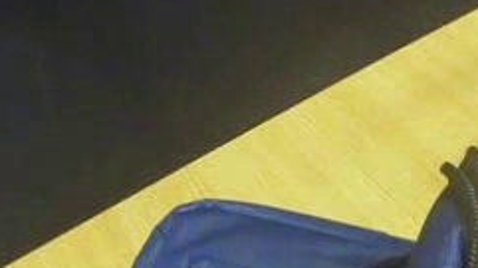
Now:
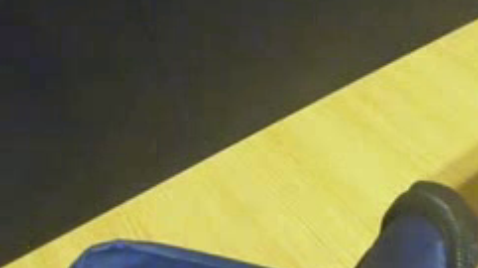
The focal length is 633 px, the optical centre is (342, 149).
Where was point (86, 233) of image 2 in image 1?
[150, 197]
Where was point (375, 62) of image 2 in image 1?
[440, 22]
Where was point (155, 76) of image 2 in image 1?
[222, 34]
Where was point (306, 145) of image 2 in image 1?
[374, 106]
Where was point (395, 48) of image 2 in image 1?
[459, 8]
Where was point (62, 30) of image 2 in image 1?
out of view
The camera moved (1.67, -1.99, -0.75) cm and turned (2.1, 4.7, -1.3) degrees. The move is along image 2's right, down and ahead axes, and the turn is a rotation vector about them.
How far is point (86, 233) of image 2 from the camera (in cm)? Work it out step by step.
Same point in image 1: (150, 197)
Lens distortion: too large to triangulate
Depth ~ 52.4 cm
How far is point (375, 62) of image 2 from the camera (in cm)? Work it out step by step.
Same point in image 1: (440, 22)
Lens distortion: too large to triangulate
Depth ~ 64.9 cm
